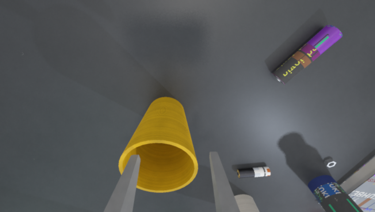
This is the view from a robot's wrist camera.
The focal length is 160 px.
How far is it, along the gripper's heading, from the fingertips to the battery @ (x=307, y=53), in m?
=> 0.083 m.
What is the projected distance from the fingertips to the nut @ (x=330, y=162) along the approach direction, in m?
=> 0.068 m.
The gripper must shift which way to line up with the battery @ (x=307, y=53), left or right?
=> Right.
